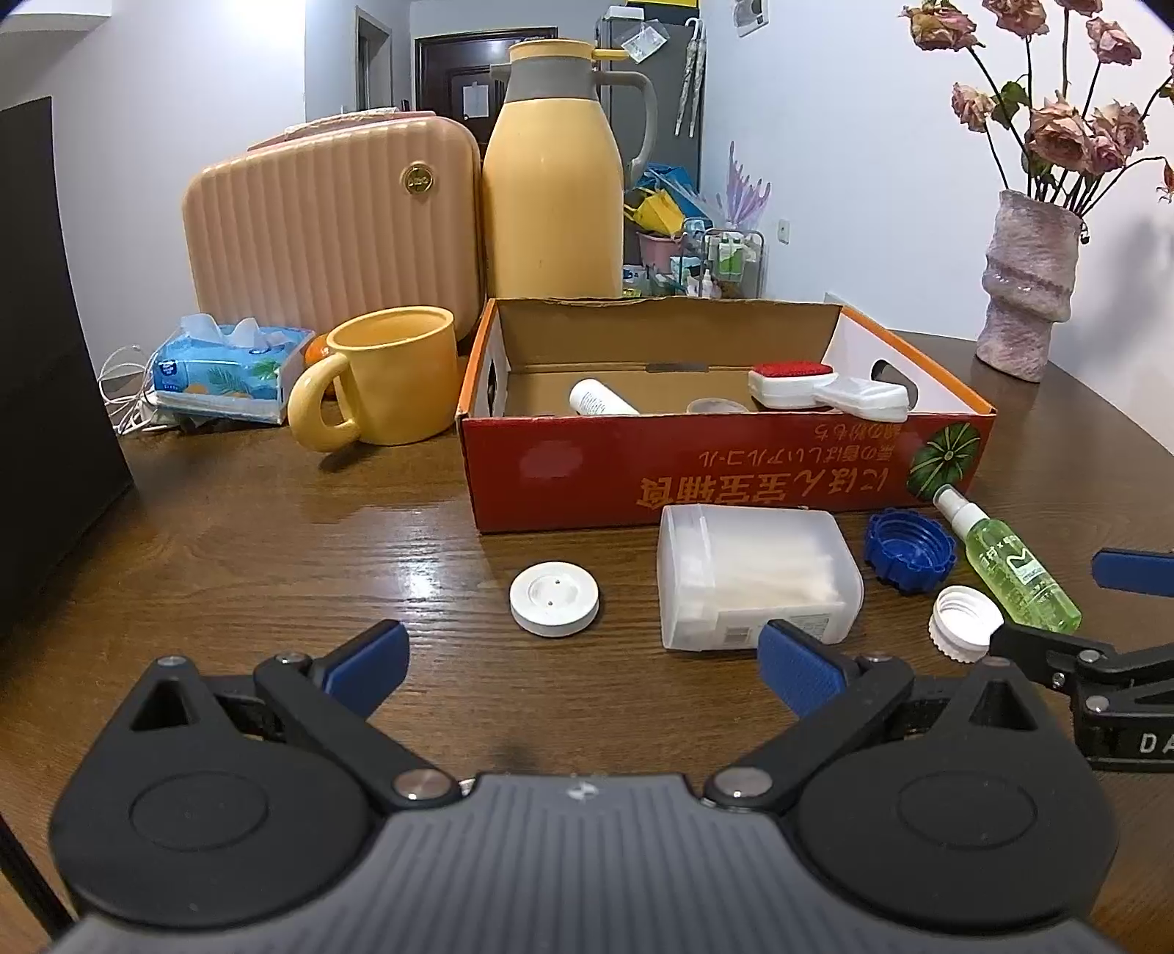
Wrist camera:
If this photo were rotated 90 degrees clockwise, would the red-and-white brush at (x=822, y=390) be below or above the white disc at (x=555, y=596)? Format: JSON
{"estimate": "below"}

If you had to point to where the red-and-white brush at (x=822, y=390) is, would you point right or left of centre? Format: JSON
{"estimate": "right"}

Tearing strips off a print of this image starting at its bottom, which of the red-and-white brush at (x=822, y=390) or the white disc at (x=555, y=596) is torn away first? Format: JSON
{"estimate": "the white disc"}

